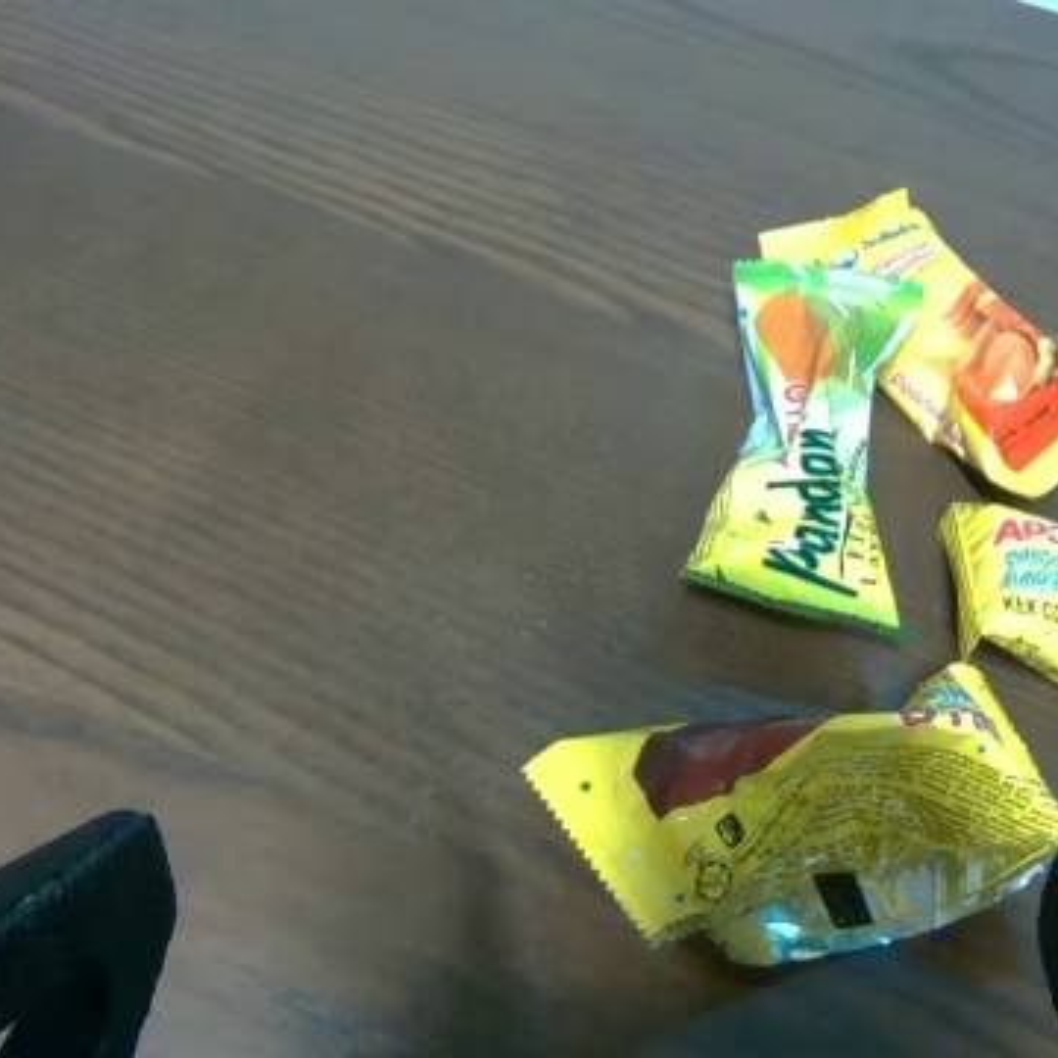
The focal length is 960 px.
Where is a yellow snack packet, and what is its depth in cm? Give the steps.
Position in the image: (806, 836)
Edge pixels: (593, 866), (1041, 781)
Apparent size = √((1041 - 593)² + (866 - 781)²) = 456 px
True size ≈ 9.1 cm
Distance = focal length × true size / apparent size = 960 × 9.1 / 456 = 19.2 cm
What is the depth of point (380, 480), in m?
0.26
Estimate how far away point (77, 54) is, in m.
0.36
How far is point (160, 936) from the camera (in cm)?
9.5
